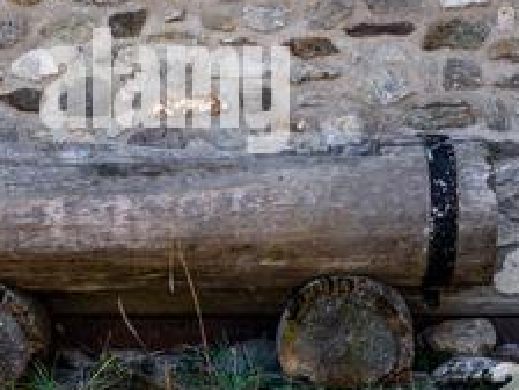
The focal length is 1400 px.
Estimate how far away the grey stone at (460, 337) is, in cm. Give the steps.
Endpoints: (424, 336), (497, 336)
Real size ≈ 28.1 cm
Size in pixels = 497 − 424 = 73 px
Distance from the camera = focal length × real size / size in pixels = 1400 × 28.1 / 73 = 538.9 cm
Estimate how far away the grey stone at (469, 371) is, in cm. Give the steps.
Endpoints: (432, 371), (494, 367)
Real size ≈ 22.5 cm
Size in pixels = √((494 − 432)² + (371 − 367)²) = 62 px
Distance from the camera = focal length × real size / size in pixels = 1400 × 22.5 / 62 = 508.1 cm
